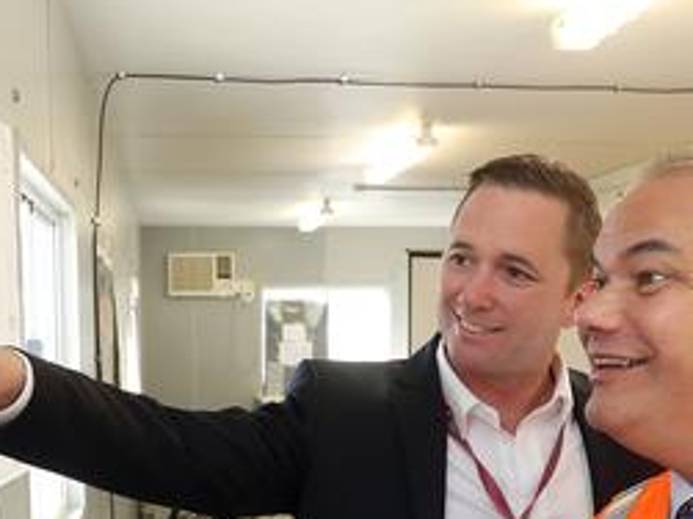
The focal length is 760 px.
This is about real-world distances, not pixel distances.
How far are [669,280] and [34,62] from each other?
61.8 inches

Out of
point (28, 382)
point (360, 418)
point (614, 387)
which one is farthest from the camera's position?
point (360, 418)

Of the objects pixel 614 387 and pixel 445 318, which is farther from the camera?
pixel 445 318

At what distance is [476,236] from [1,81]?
3.11 feet

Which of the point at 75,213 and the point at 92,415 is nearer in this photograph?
the point at 92,415

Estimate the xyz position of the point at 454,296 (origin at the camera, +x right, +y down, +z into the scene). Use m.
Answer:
(0.18, 0.07, 1.39)

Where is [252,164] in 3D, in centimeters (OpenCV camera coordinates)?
(-72, -67, 561)

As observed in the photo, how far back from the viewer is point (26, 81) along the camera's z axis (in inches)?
68.2

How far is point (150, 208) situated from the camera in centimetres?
746

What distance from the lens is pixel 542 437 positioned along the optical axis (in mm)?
1369

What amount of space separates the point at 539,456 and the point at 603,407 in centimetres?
36

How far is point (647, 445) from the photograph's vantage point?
101 cm

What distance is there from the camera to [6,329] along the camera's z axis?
1119 millimetres

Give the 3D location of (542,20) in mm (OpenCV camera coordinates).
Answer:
(705, -882, 3190)

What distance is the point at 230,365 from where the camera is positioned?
836cm

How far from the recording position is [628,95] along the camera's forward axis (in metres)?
4.39

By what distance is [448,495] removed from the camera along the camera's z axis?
1243mm

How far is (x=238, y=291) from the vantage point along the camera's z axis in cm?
846

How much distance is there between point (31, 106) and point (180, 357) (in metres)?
6.68

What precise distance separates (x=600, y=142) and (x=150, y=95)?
3.14 metres

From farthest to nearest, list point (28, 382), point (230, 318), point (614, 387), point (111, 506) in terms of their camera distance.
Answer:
point (230, 318)
point (111, 506)
point (614, 387)
point (28, 382)

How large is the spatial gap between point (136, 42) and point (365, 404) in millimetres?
2354

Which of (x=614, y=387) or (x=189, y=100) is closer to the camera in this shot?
(x=614, y=387)
